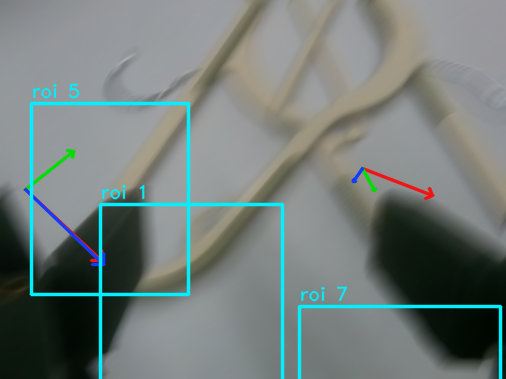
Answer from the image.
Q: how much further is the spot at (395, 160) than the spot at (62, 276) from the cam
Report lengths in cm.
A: Close to 14.2 cm.
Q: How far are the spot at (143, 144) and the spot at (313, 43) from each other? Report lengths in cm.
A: It's about 14.1 cm.
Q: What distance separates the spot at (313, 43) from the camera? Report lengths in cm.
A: It's 24.9 cm away.
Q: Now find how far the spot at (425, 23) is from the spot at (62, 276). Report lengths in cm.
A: Straight line: 28.9 cm.
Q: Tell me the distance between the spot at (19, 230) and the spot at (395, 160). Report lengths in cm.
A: It comes to 21.9 cm.
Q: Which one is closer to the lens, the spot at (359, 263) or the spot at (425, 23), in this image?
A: The spot at (359, 263) is in front.
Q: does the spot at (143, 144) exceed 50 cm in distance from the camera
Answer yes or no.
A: no
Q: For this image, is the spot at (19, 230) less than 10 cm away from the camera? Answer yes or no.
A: no
